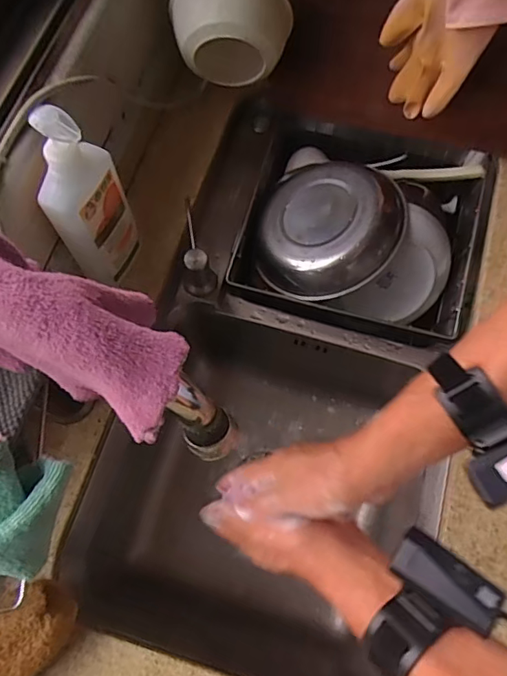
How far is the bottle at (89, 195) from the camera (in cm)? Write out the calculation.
Opposite edges: (47, 104), (114, 285)
True size ≈ 19.6 cm
Apparent size = √((114 - 47)² + (285 - 104)²) = 193 px
Focal length ≈ 520 px
Distance = focal length × true size / apparent size = 520 × 19.6 / 193 = 52.8 cm
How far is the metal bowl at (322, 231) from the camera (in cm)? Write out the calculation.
Opposite edges: (256, 230), (404, 230)
True size ≈ 19.5 cm
Apparent size = 404 - 256 = 148 px
Distance = focal length × true size / apparent size = 520 × 19.5 / 148 = 68.5 cm
